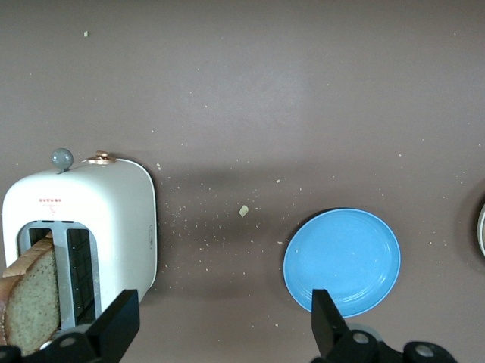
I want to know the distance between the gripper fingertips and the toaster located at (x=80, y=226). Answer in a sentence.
It measures 24cm.
